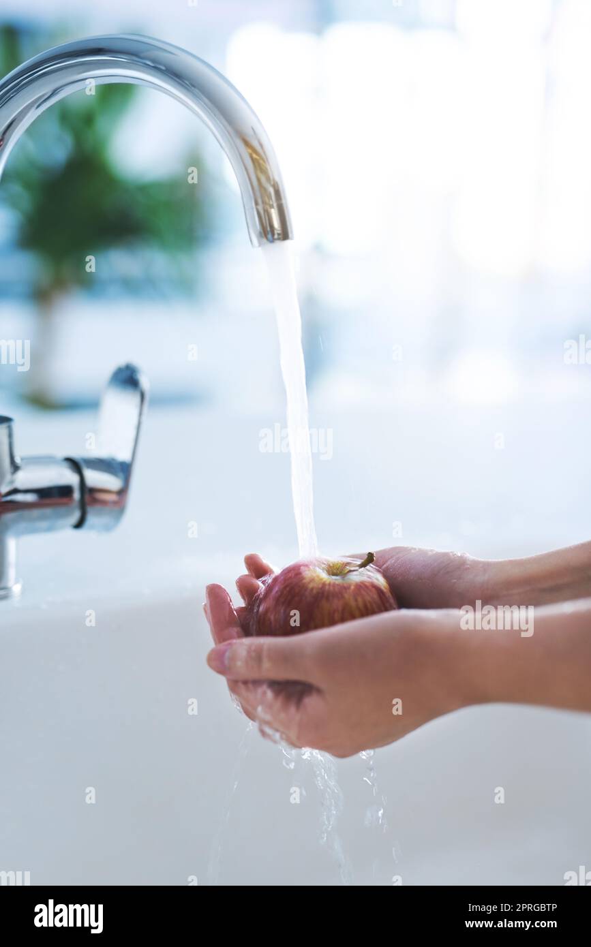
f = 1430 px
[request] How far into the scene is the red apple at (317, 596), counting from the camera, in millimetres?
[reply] Roughly 707 mm
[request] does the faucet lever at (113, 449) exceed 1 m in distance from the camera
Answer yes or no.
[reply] No
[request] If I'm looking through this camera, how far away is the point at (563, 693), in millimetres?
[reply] Roughly 646 mm
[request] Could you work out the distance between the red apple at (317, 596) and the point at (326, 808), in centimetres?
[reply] Roughly 25.8 cm
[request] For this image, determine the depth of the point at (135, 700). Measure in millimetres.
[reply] Roughly 872 mm
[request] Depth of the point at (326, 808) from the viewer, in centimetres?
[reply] Roughly 91.5 cm
